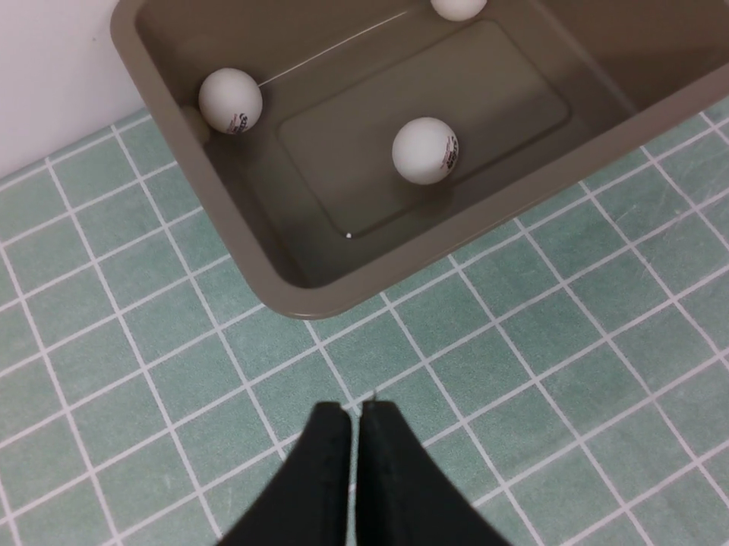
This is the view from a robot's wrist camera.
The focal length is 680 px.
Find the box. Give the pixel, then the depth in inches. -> column 305, row 299, 12.3 inches
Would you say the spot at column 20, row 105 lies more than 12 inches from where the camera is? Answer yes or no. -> yes
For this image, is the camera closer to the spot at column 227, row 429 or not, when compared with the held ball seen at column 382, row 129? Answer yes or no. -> I can't spot any held ball.
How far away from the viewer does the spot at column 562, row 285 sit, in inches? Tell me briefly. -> Maybe 16.2 inches.
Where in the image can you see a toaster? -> The camera can't see the toaster from here.
